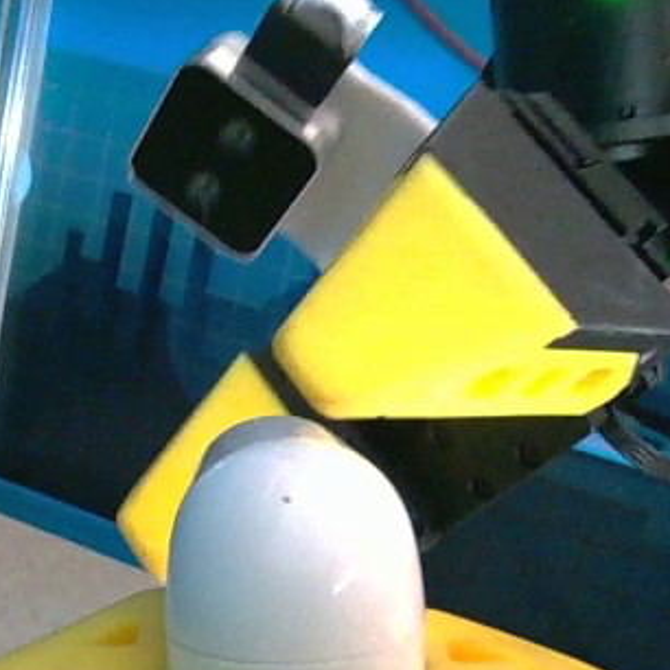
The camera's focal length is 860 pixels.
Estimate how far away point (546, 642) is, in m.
0.697
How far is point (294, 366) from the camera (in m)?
0.121
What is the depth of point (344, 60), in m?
0.202
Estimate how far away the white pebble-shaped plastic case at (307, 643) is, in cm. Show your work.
Actual span ≈ 2.0 cm
Edge pixels: (167, 643), (423, 643)
Apparent span = 423 - 167 = 256 px
Depth = focal length × actual span / apparent span = 860 × 2.0 / 256 = 6.7 cm
